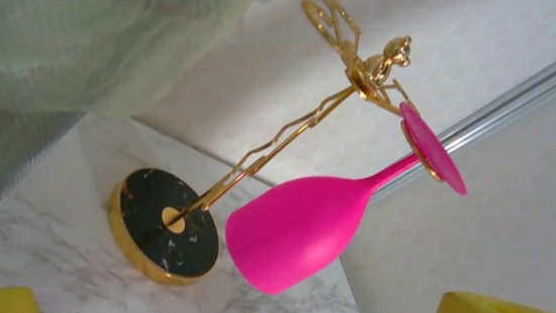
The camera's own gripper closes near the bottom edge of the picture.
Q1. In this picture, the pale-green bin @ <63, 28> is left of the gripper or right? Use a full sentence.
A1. Relative to the end effector, the pale-green bin @ <63, 28> falls on the left.

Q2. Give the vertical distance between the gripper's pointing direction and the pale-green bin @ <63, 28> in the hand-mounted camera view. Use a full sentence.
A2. Aligning the fingers with the pale-green bin @ <63, 28>, as seen in the wrist camera, takes a vertical move of 2.2 inches up.

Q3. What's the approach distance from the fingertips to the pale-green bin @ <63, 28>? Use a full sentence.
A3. Measured along the approach axis, the fingertips are short of the pale-green bin @ <63, 28> by 2.4 inches.

